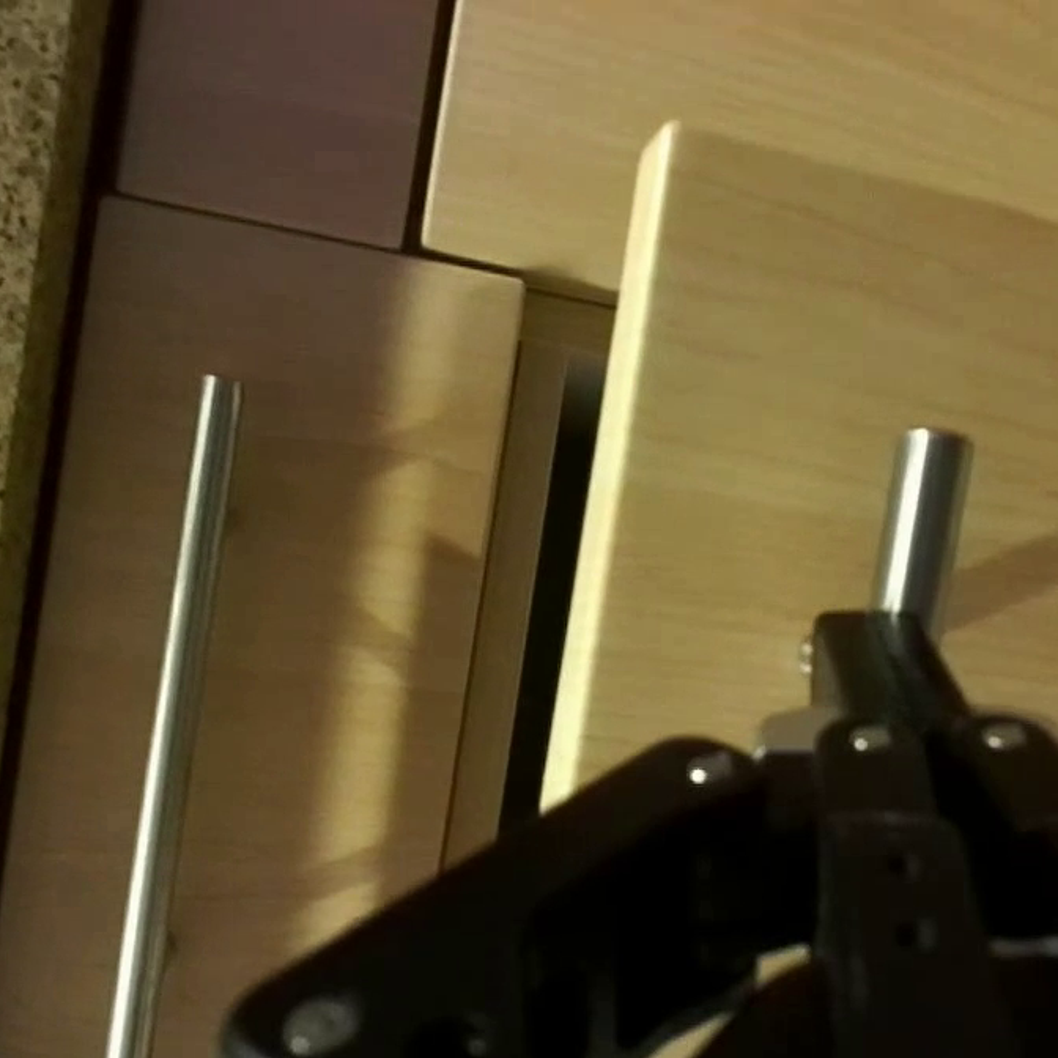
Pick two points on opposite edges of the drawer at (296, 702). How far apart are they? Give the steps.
Real size: about 12.1 cm
Opposite edges: (33, 664), (458, 726)
Size in the image = sqrt((458 - 33)^2 + (726 - 664)^2) = 429 px
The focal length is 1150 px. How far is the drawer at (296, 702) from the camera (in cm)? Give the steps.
Depth = focal length * real size / size in the image = 1150 * 12.1 / 429 = 32.4 cm
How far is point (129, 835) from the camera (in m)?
0.337
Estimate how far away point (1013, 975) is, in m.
0.094
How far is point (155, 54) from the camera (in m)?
0.324
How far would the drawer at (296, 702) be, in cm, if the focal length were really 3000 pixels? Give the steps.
Depth = focal length * real size / size in the image = 3000 * 12.1 / 429 = 84.6 cm
